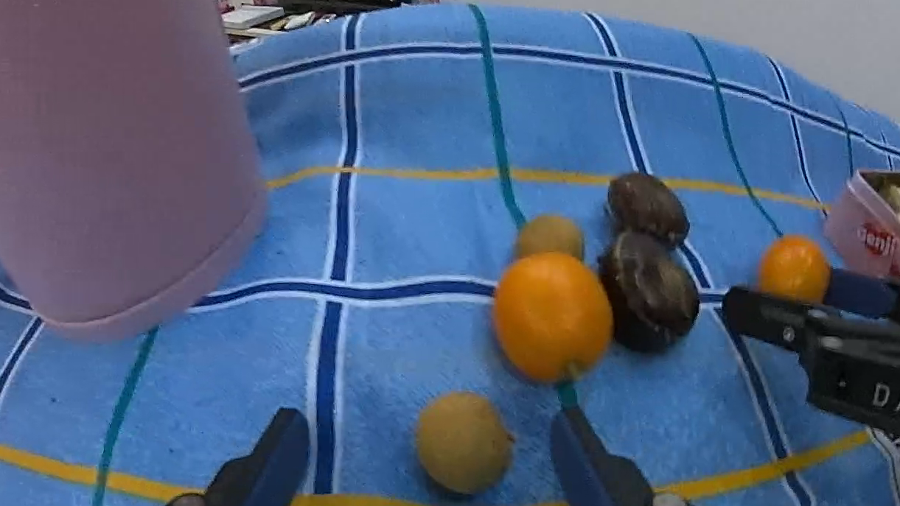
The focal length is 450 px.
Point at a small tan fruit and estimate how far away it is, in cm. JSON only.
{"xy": [464, 443], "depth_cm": 11.0}
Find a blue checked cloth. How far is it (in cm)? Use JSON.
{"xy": [412, 121], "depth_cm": 22.5}
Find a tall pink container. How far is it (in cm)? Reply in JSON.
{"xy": [73, 91], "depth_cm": 9.3}
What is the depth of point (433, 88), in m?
0.224
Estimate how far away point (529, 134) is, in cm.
22.0
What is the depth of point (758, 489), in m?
0.110
